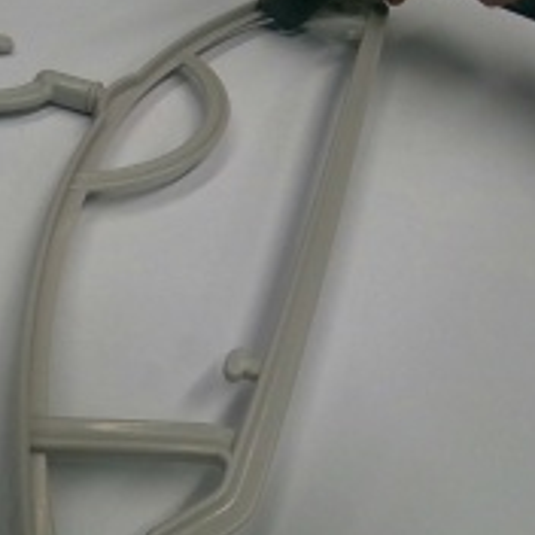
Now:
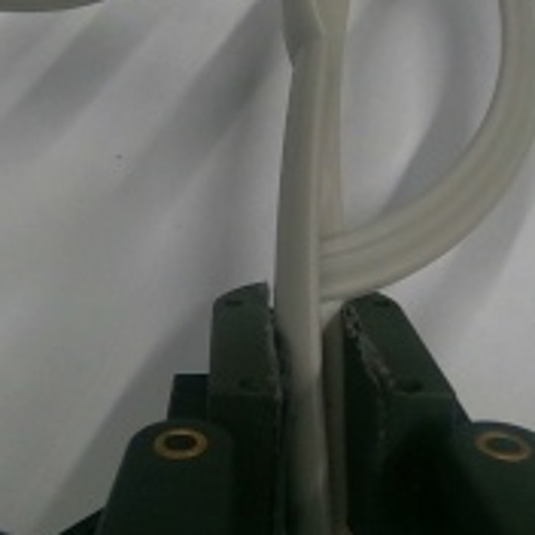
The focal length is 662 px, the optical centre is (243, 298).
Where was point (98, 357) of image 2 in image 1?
out of view
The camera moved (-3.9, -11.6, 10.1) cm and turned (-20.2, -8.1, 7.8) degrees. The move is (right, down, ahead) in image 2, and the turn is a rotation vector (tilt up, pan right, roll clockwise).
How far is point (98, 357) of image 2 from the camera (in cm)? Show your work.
In image 1: out of view, so can't triangulate
Depth by eye ≈ 12.3 cm
